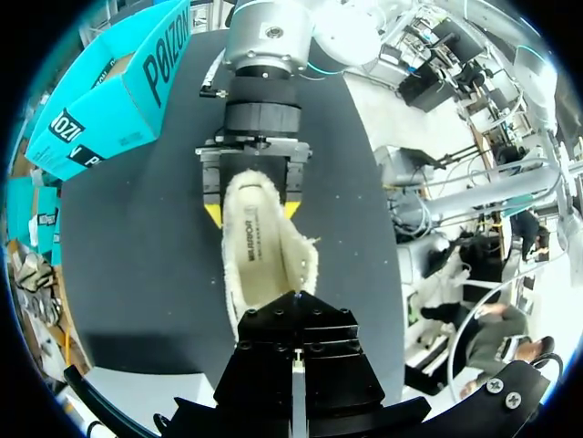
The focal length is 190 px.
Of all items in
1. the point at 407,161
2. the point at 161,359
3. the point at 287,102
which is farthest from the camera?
the point at 407,161

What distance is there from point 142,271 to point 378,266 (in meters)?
0.388

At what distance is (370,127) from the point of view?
135.0cm

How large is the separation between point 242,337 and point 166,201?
243 mm

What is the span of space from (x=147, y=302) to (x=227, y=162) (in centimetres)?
24.4

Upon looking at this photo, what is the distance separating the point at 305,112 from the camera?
0.320 metres

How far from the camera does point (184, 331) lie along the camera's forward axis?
0.212 meters

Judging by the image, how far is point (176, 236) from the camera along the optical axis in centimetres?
23.0

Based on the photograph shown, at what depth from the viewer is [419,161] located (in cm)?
88.7

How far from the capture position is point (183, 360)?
0.658 feet

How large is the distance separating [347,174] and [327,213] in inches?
3.37

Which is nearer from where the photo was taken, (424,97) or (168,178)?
(168,178)

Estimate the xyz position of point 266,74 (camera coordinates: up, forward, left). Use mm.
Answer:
(151, 149, 31)

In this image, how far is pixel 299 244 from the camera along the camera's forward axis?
0.199m

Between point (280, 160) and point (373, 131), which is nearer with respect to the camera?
point (280, 160)

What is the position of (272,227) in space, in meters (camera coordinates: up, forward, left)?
(-0.004, 0.244, 0.031)

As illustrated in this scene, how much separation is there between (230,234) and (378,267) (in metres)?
0.261

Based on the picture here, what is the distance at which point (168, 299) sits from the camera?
0.213 meters

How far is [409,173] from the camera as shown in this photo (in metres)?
0.956

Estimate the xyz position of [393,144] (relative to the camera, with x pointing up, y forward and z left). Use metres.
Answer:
(0.685, 1.411, -0.824)

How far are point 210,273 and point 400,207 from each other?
1.075 m

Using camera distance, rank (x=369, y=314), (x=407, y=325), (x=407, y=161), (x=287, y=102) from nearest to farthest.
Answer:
1. (x=287, y=102)
2. (x=369, y=314)
3. (x=407, y=161)
4. (x=407, y=325)
